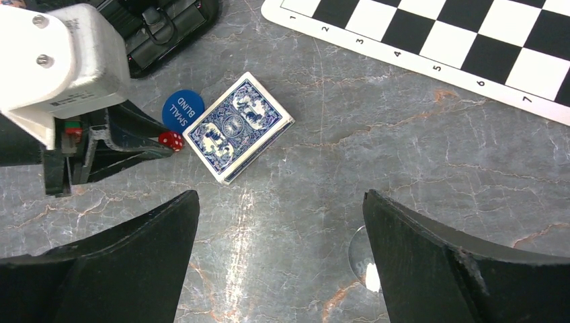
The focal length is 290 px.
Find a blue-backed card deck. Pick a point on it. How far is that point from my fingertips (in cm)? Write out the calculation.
Where the fingertips would meet: pixel (280, 195), depth ≈ 15.0 cm
Blue-backed card deck: pixel (246, 119), depth ≈ 27.1 cm
Ahead = object depth - fingertip depth = 27.1 - 15.0 = 12.1 cm
Right of the fingertips ≈ -3.3 cm
Down from the fingertips ≈ -5.7 cm
Distance = √(ahead² + right² + down²) = √(12.1² + (-3.3)² + (-5.7)²) = 13.8 cm
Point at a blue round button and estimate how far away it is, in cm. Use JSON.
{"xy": [183, 109], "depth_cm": 30.5}
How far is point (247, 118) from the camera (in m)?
0.271
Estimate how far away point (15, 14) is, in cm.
12.3
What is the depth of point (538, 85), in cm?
23.7
